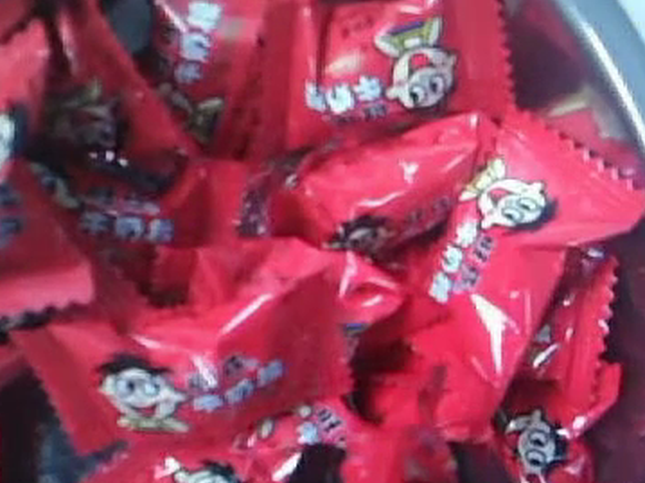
> How far from the camera would you say pixel (468,193) is? Round it.
Pixel (468,193) sits about 0.14 m away.
> Range to pixel (205,259)? Round it.
Looks like 0.14 m.
> What's the range from the camera to pixel (597,239)? Round it.
0.14 m, roughly.
> what's the real distance pixel (432,140) to pixel (597,239)
Round it.
I get 0.03 m.
> Work out how far pixel (432,140) is from the camera's viewpoint. Round it.
Depth: 0.14 m.
> Range to pixel (221,286)? Round it.
Maybe 0.13 m.
> What is the distance between the camera and pixel (119,78)? Round it.
It's roughly 0.13 m from the lens.
